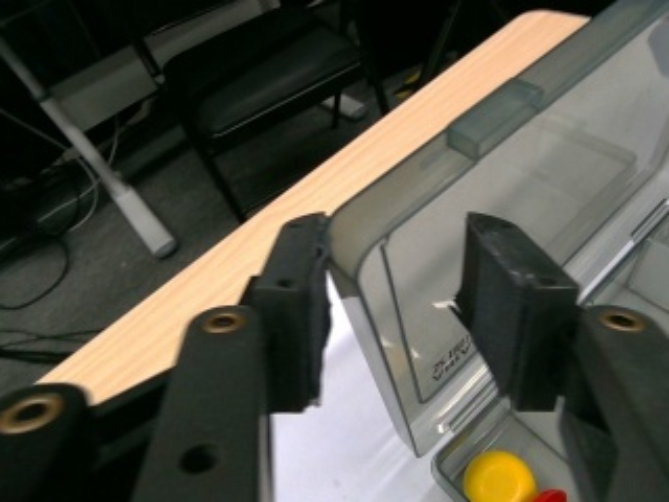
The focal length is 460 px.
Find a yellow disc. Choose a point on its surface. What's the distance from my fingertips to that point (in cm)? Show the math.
Where the fingertips would meet: pixel (404, 281), depth ≈ 11.4 cm
Yellow disc: pixel (500, 482), depth ≈ 18.5 cm
Forward = object depth - fingertip depth = 18.5 - 11.4 = 7.1 cm
Right of the fingertips ≈ 4.6 cm
Down from the fingertips ≈ 8.7 cm
Straight-line distance = √(forward² + right² + down²) = √(7.1² + 4.6² + 8.7²) = 12.1 cm
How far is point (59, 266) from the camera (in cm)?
136.5
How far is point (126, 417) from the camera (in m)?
0.066
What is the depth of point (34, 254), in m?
1.422
